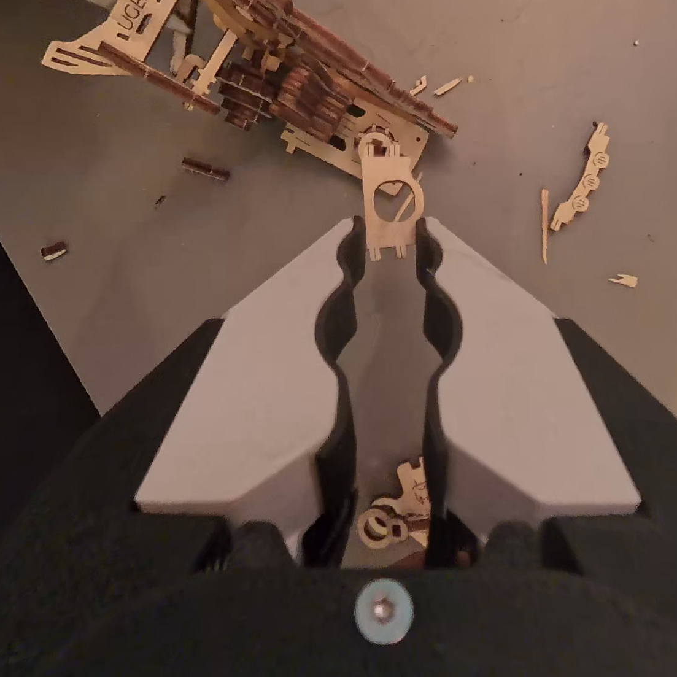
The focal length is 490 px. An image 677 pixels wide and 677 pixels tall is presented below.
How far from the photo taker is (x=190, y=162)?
0.616 ft

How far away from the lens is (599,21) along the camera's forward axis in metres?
0.156

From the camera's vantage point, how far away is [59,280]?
209 millimetres

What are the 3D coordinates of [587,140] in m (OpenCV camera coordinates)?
(0.091, -0.073, 0.162)

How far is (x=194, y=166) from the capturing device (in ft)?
0.615

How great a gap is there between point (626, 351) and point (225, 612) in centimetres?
16.3

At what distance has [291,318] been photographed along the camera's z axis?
0.312ft

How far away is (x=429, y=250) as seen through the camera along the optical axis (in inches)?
4.57

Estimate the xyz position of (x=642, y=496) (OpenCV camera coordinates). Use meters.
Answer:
(0.040, 0.020, 0.064)

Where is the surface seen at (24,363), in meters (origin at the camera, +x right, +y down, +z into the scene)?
(-0.123, 0.006, 0.216)

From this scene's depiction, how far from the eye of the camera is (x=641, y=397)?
0.249 ft

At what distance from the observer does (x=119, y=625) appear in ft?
0.181

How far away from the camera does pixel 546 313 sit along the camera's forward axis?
0.092 metres
